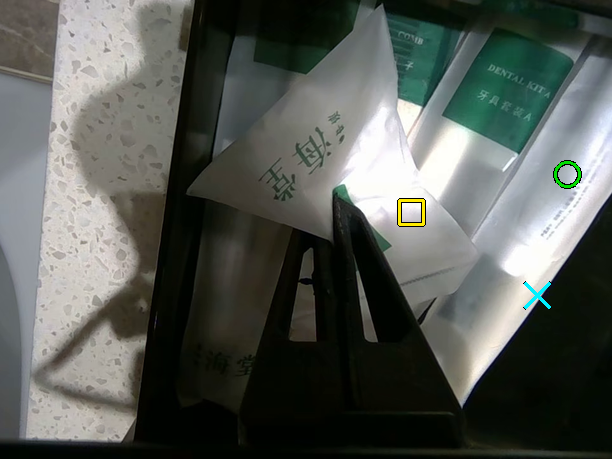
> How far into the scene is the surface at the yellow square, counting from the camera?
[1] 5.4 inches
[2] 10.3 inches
1
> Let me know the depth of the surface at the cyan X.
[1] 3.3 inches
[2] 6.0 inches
2
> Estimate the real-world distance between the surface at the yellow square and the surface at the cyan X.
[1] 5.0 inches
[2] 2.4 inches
2
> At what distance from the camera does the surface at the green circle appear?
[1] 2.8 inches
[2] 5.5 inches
2
